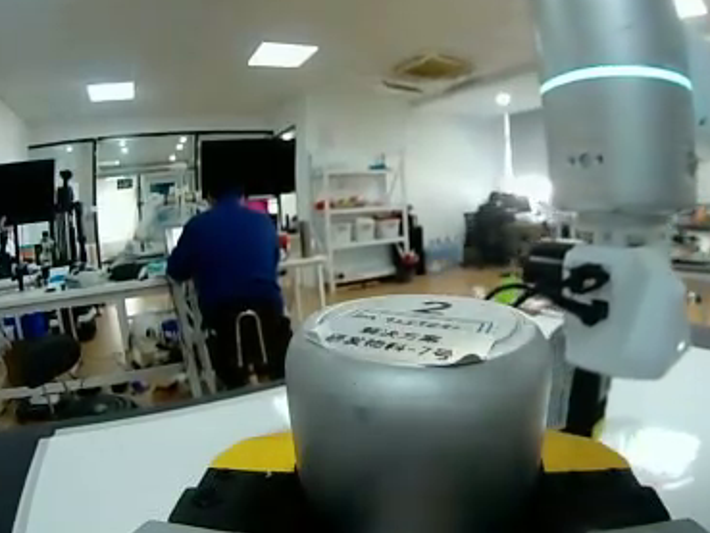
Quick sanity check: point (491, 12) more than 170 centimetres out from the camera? Yes
